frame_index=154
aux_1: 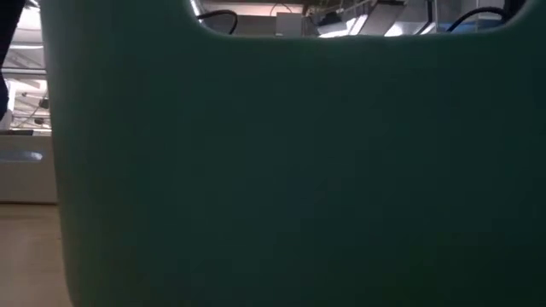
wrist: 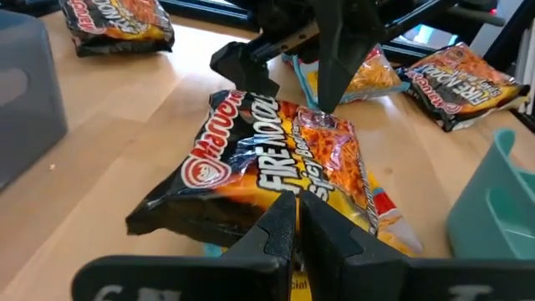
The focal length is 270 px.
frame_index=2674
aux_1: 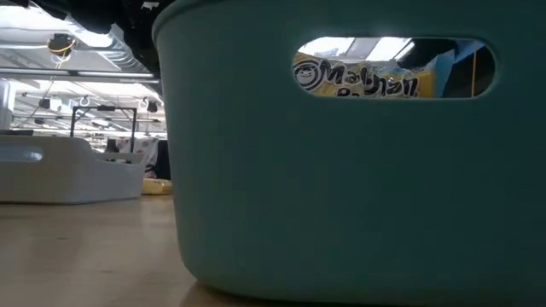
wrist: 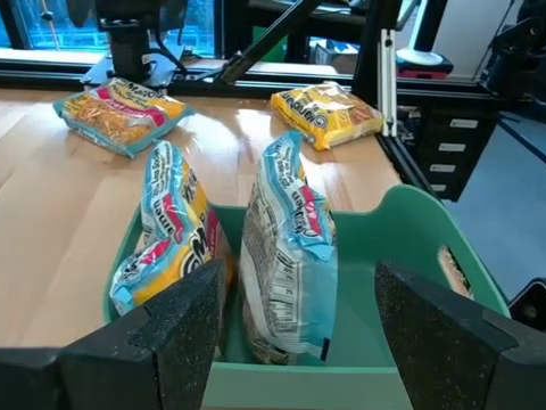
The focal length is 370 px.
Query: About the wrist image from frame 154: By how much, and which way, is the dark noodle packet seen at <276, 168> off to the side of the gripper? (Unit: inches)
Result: left by 0.3
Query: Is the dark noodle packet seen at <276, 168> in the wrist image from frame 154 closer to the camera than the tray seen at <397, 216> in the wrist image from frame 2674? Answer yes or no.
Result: yes
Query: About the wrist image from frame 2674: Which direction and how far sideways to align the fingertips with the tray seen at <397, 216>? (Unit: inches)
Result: right by 3.6
